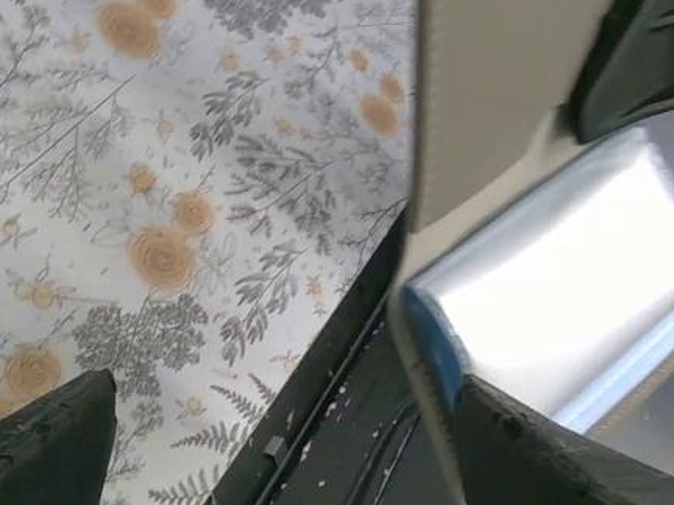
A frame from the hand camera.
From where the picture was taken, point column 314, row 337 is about 17.6 inches away.
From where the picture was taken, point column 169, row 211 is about 16.6 inches away.
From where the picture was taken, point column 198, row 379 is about 15.1 inches away.
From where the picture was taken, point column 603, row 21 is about 6.8 inches away.
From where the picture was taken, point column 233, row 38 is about 20.5 inches away.
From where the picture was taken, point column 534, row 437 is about 4.1 inches away.
